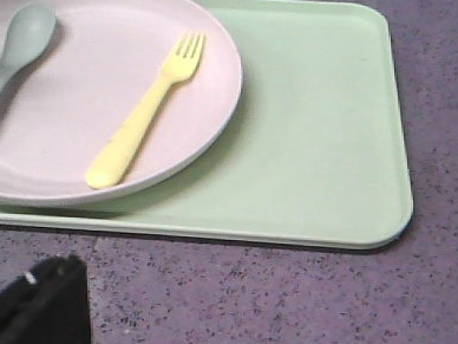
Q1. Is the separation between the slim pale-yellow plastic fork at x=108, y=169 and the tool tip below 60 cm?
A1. Yes.

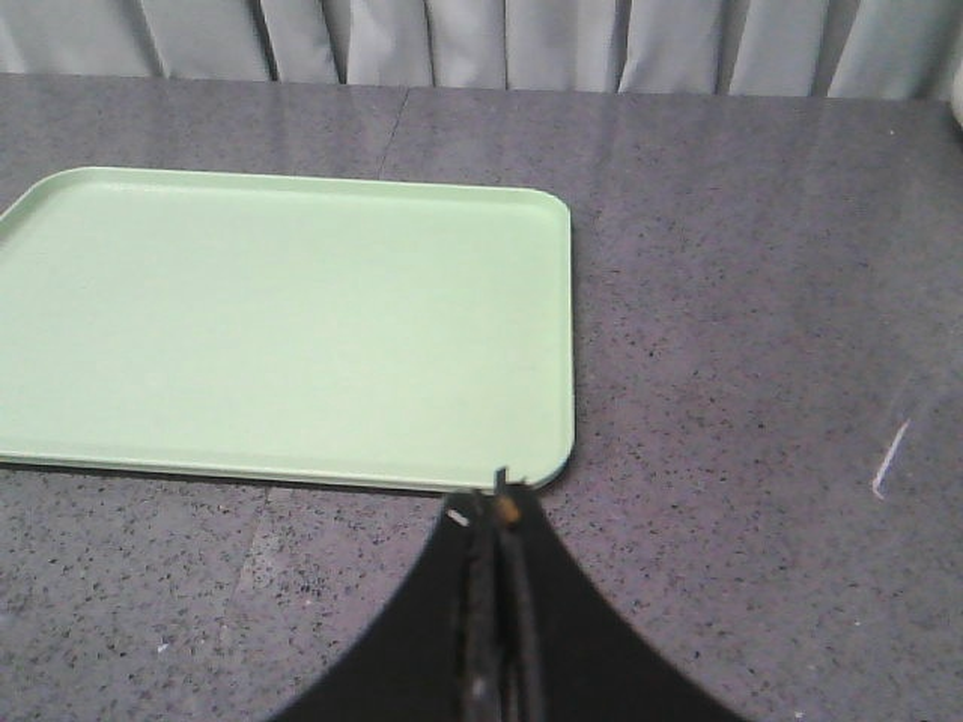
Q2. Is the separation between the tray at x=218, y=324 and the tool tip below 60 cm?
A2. Yes.

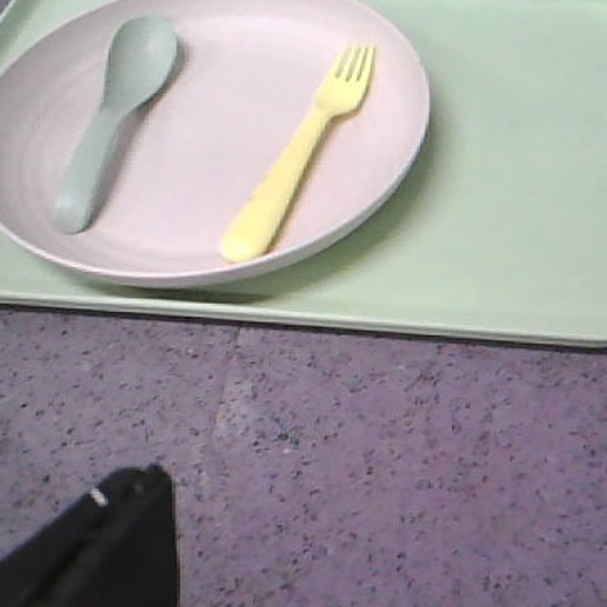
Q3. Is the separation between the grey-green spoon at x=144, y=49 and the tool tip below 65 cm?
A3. Yes.

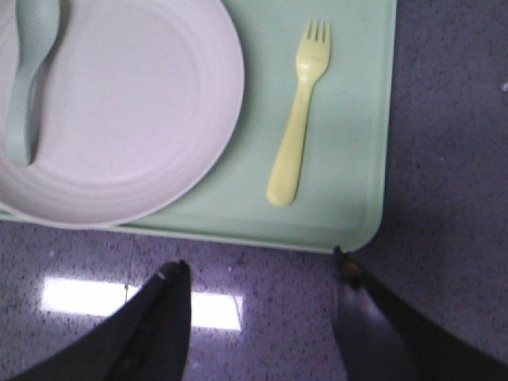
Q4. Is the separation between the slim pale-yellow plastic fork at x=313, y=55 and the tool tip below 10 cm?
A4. No.

